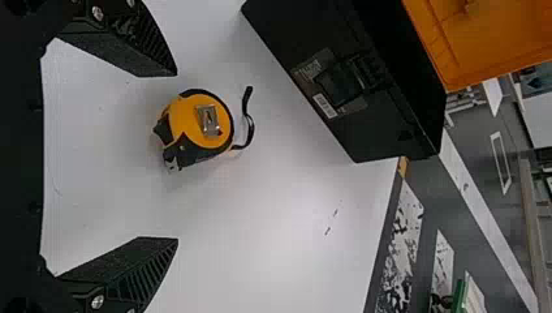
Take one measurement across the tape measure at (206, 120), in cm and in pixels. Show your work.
Physical span ≈ 7.2 cm
Opposite edges: (196, 89), (217, 154)
Span in the image = √((217 − 196)² + (154 − 89)²) = 68 px
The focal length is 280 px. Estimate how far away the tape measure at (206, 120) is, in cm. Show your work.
Distance from the camera = focal length × physical span ÷ span in the image = 280 × 7.2 ÷ 68 = 29.6 cm
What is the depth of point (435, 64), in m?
0.53
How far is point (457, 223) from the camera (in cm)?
306.0
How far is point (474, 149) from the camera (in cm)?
425.5
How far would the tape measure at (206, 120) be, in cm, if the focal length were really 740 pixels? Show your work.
Distance from the camera = focal length × physical span ÷ span in the image = 740 × 7.2 ÷ 68 = 78.4 cm
